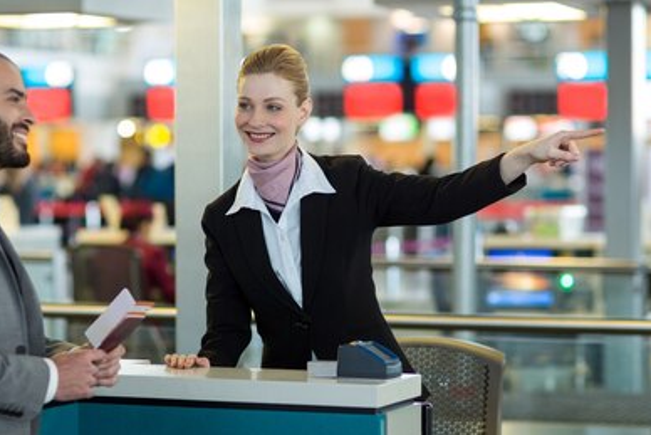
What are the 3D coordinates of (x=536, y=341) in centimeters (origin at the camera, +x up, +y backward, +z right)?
(-56, -841, 94)

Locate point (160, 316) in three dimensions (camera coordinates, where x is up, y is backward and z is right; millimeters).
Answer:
(-414, -7845, -692)

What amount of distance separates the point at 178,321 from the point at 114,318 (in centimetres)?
282

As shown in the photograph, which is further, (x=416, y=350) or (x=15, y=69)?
(x=416, y=350)

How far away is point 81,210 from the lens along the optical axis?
2769cm

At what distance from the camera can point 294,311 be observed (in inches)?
185

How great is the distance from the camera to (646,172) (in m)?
27.6

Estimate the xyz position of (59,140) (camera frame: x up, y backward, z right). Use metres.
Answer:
(1.83, -44.54, -6.31)

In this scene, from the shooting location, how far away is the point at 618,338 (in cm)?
776

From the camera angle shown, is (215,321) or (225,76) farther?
(225,76)

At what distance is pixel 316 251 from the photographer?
4687mm

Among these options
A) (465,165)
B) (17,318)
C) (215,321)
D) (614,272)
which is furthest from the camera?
(614,272)

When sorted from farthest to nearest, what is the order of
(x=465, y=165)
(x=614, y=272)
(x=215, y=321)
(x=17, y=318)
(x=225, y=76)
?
(x=614, y=272) > (x=465, y=165) > (x=225, y=76) > (x=215, y=321) > (x=17, y=318)

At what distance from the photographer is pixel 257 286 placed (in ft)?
15.5

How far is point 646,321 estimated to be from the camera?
7.37 metres

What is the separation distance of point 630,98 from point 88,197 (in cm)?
1555

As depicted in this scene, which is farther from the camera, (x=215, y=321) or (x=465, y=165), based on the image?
(x=465, y=165)

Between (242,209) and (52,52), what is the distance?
31.2 m

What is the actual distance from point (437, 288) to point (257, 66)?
9664 mm

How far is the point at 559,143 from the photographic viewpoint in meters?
4.34

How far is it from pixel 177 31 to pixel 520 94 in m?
28.7

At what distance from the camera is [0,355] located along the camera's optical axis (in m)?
3.58

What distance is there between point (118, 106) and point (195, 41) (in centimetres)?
3191
